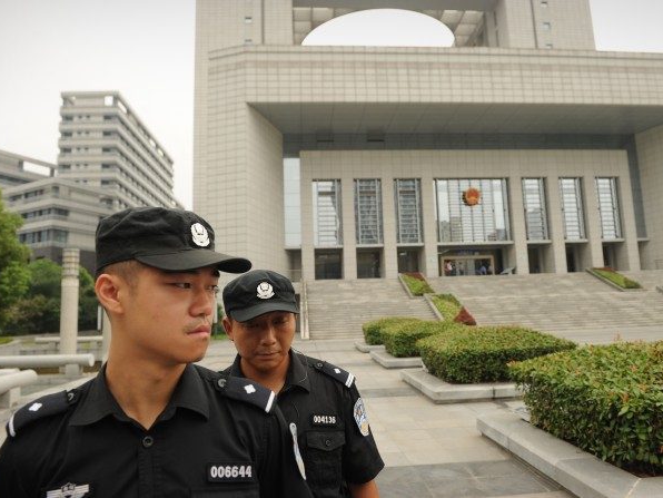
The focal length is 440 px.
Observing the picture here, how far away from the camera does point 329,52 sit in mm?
32493

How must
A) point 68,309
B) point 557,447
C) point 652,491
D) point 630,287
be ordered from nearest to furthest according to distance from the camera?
point 652,491, point 557,447, point 68,309, point 630,287

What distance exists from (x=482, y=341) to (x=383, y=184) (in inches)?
1141

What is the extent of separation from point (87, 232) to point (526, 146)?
55530 mm

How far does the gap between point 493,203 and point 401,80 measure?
511 inches

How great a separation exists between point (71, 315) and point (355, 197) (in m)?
24.3

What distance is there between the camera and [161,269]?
1411 millimetres

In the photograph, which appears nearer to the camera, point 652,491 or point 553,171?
point 652,491

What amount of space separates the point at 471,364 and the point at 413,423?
79.9 inches

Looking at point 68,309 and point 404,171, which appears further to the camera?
point 404,171

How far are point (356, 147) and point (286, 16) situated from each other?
13.9 meters

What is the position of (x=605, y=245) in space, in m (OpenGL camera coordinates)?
(24.12, 0.29, -37.68)

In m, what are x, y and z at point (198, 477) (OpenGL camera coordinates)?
(-0.42, -0.72, -1.39)

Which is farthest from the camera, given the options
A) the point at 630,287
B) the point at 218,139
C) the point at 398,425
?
the point at 218,139

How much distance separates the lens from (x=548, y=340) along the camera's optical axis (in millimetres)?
8194

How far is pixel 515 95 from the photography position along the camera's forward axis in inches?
1270

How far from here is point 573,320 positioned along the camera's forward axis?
2213 cm

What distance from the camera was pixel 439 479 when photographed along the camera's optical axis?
4480 millimetres

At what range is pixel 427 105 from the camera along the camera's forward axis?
3240 cm

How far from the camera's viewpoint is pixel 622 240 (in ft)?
118

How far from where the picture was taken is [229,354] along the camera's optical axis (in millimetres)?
16164

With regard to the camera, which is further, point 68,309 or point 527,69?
point 527,69

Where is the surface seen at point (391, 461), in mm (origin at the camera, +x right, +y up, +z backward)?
(687, -2446, -5015)
